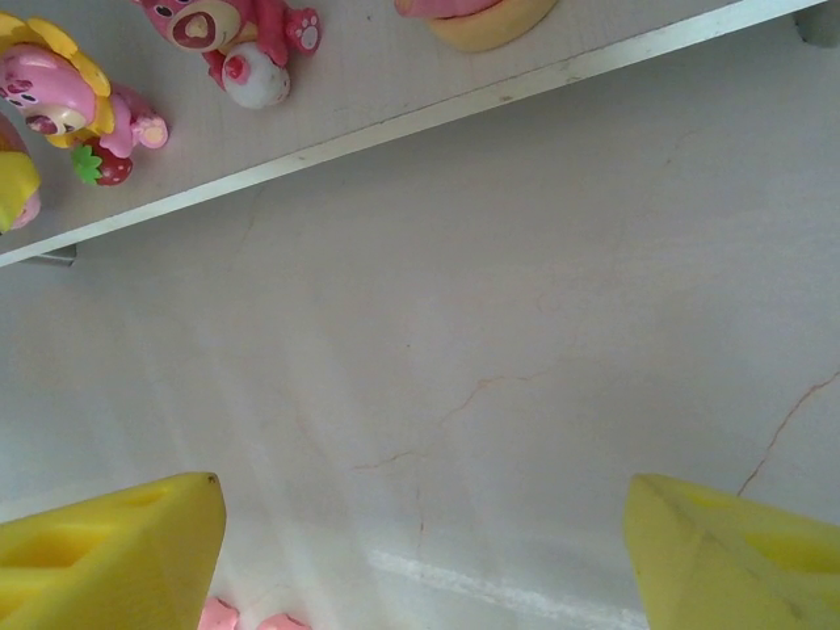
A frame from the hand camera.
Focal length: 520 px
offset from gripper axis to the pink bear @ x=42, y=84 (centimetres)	left: 14.5 / up: 6.3
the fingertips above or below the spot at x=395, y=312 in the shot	below
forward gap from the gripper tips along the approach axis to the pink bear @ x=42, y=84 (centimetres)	14.2
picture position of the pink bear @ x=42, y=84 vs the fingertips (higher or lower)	higher
